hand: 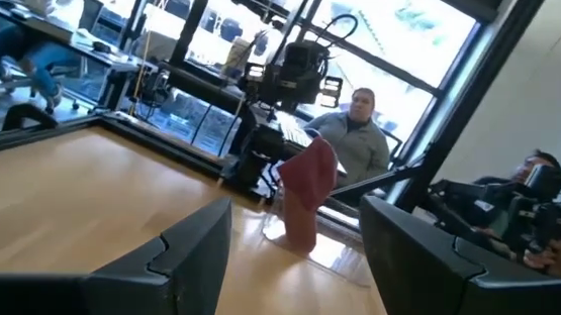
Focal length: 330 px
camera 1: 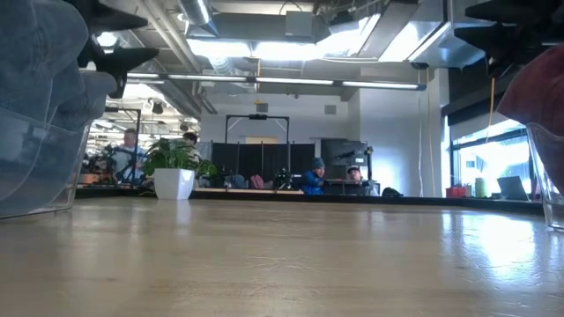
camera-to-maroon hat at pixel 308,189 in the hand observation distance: 0.59 meters
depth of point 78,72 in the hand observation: 2.73 meters
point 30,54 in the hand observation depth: 2.35 meters
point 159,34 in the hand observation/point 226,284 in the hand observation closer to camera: Point 226,284 in the hand observation
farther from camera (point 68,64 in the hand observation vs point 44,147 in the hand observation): Point 68,64 in the hand observation
